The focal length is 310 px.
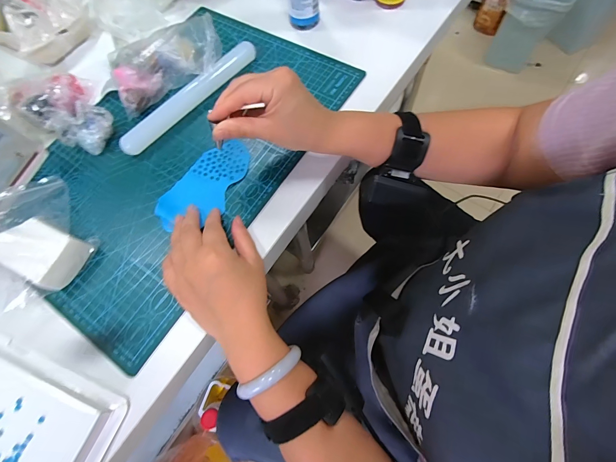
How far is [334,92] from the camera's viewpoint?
402 mm

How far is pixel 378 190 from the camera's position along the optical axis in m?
0.33

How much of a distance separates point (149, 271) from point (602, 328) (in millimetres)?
363

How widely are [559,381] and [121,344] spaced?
34.8 centimetres

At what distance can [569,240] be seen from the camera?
19.6 cm

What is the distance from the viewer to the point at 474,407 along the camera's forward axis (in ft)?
0.67

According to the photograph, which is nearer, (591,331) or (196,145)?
(591,331)

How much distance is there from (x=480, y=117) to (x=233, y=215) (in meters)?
0.28

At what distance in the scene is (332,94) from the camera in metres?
0.40

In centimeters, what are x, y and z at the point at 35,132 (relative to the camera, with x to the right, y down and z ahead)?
(-37.0, -13.3, 41.5)

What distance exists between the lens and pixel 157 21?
47.9cm

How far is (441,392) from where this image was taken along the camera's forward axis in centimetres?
23.3

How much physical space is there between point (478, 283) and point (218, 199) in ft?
0.90

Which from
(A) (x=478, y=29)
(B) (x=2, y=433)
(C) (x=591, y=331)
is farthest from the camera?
(A) (x=478, y=29)

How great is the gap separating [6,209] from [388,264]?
53.6cm

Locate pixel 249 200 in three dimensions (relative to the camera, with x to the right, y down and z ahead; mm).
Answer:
(-67, -35, 350)

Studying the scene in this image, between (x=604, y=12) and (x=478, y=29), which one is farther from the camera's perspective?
(x=478, y=29)

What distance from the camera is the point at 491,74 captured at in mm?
1528

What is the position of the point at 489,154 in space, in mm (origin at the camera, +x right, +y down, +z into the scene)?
(185, -77, 311)

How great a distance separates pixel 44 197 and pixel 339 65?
405mm

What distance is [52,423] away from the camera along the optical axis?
267 mm

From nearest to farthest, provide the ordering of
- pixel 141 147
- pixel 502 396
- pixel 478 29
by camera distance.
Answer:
pixel 502 396
pixel 141 147
pixel 478 29

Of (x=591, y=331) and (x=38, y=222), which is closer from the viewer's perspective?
(x=591, y=331)
